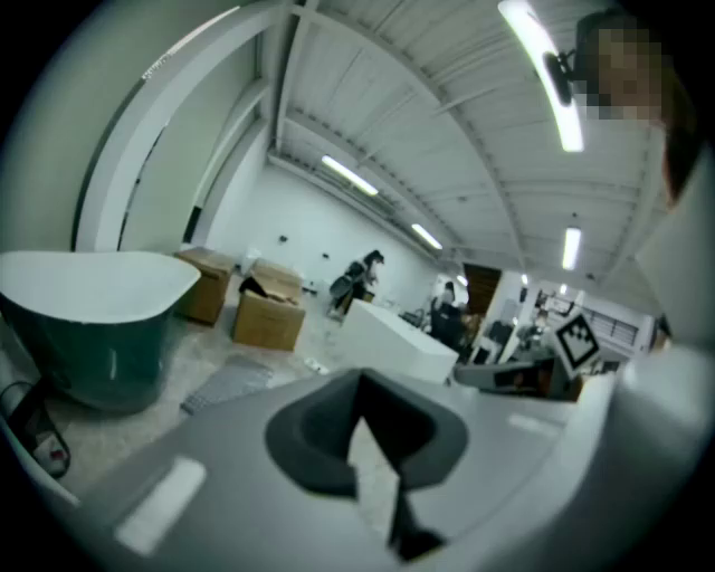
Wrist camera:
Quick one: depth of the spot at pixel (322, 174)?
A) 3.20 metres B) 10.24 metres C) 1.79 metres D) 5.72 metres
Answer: A) 3.20 metres
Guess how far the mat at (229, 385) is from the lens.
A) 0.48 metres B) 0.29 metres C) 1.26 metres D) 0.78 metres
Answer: D) 0.78 metres
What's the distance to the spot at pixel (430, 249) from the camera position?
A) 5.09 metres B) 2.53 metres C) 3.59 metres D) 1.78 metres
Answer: A) 5.09 metres
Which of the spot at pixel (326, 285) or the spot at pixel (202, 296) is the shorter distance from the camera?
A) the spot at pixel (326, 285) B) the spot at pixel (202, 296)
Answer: B) the spot at pixel (202, 296)
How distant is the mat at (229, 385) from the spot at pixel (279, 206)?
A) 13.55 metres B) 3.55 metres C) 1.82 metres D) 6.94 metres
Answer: B) 3.55 metres
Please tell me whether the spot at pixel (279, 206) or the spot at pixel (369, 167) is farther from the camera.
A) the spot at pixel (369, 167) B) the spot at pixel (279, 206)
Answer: B) the spot at pixel (279, 206)
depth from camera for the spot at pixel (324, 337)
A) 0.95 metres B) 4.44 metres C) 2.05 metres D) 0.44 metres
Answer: C) 2.05 metres
